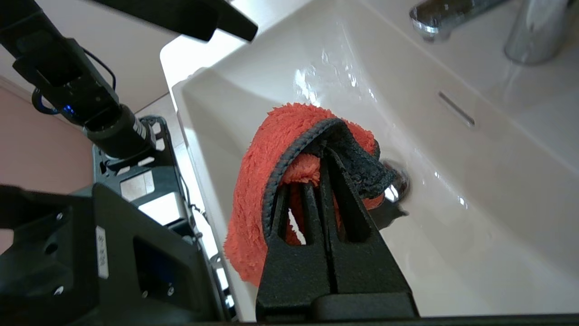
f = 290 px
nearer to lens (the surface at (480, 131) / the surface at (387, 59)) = The surface at (480, 131)
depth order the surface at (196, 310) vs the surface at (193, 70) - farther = The surface at (193, 70)
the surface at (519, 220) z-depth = 30.9 cm
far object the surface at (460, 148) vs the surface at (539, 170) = The surface at (460, 148)
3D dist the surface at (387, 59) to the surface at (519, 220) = 27.5 cm
